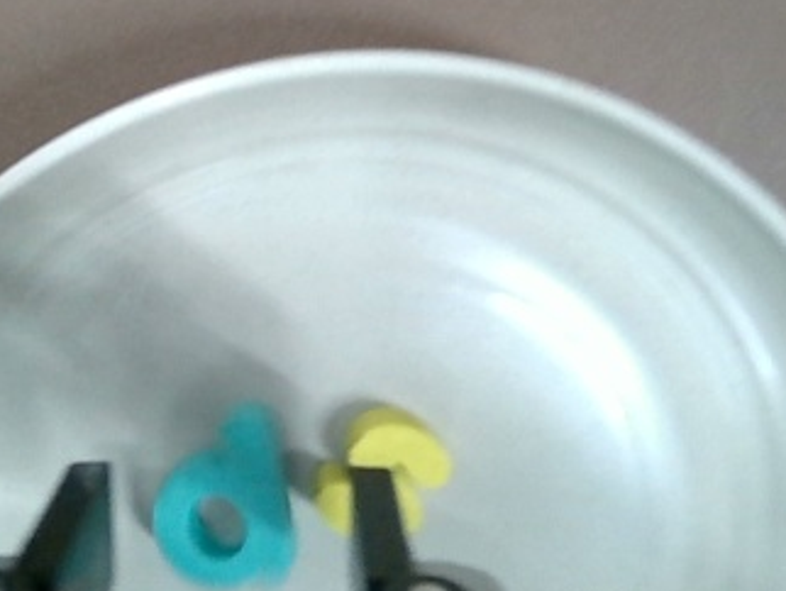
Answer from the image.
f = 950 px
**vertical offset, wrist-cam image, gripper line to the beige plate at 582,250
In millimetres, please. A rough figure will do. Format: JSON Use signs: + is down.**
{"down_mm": -46}

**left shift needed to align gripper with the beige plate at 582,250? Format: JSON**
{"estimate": false}

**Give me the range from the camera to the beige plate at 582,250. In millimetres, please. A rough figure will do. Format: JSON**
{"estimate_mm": 170}

